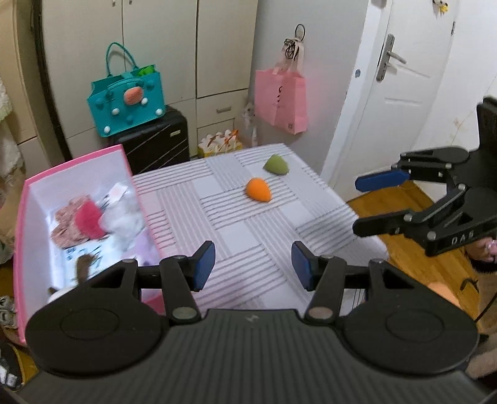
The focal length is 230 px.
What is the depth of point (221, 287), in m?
0.307
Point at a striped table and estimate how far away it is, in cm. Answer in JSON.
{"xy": [248, 230], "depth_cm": 38.7}
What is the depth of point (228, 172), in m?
0.488
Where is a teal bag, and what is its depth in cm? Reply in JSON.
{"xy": [127, 99], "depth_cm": 69.4}
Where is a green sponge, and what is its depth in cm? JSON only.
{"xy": [276, 164], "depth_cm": 48.3}
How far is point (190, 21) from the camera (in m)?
0.806
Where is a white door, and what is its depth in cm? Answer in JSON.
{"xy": [403, 87], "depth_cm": 88.5}
